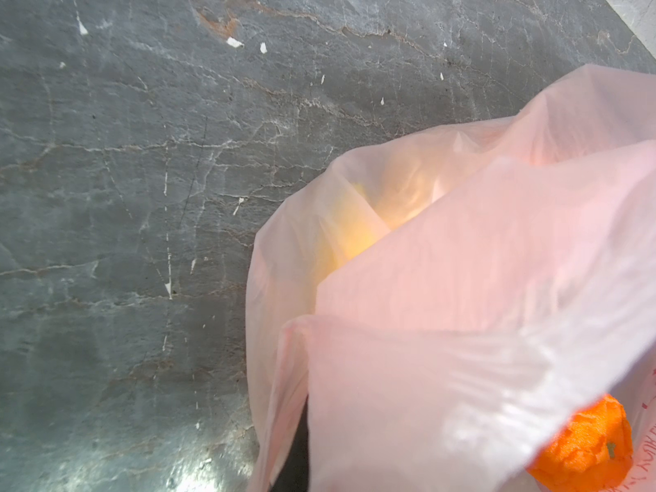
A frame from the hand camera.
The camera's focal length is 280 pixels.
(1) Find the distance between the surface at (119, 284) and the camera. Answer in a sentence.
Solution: That's 11.0 centimetres.
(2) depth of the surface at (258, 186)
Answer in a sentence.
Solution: It's 13.3 centimetres away.
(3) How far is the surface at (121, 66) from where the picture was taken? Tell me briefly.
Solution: 11.4 centimetres from the camera.
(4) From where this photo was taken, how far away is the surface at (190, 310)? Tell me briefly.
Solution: Estimated at 11.9 centimetres.
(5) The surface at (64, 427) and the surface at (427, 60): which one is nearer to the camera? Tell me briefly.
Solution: the surface at (64, 427)
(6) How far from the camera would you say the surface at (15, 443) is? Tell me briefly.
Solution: 9.7 centimetres or so.
